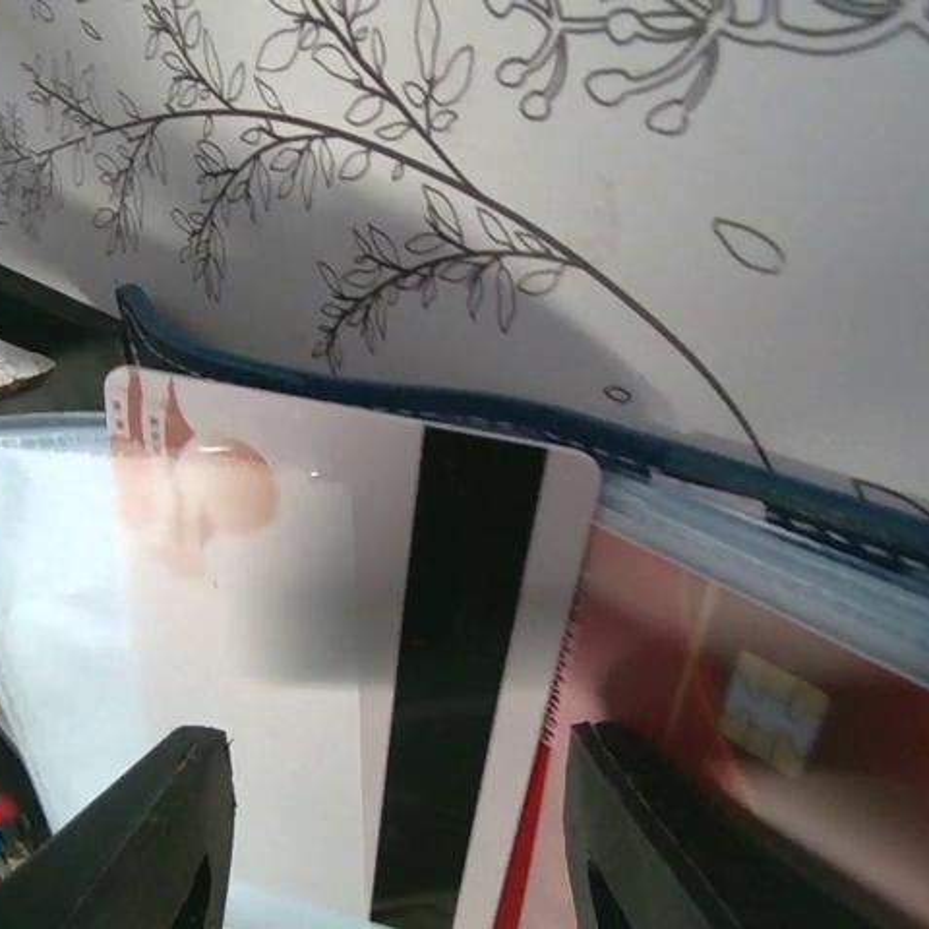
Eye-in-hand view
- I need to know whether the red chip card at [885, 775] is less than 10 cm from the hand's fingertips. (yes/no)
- yes
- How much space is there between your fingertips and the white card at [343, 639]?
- 0.017 m
